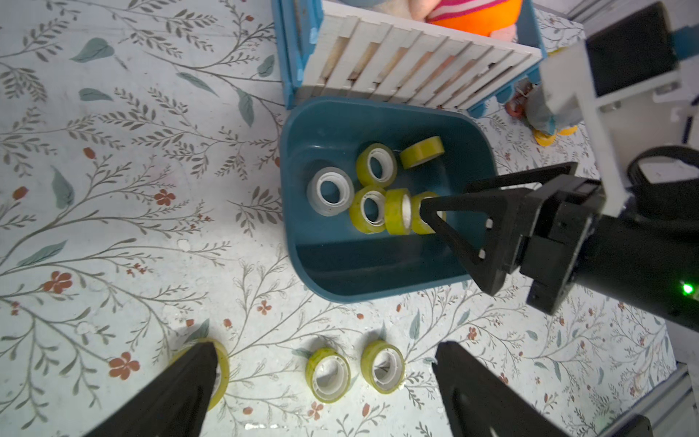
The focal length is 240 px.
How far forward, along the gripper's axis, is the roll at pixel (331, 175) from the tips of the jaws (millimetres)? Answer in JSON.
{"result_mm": 189}

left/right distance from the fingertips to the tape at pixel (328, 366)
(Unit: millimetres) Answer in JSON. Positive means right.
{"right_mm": -4}

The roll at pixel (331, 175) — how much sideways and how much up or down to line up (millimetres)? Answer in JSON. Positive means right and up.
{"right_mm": -1, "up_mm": 7}

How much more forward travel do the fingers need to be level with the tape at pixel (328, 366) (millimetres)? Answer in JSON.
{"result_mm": 92}

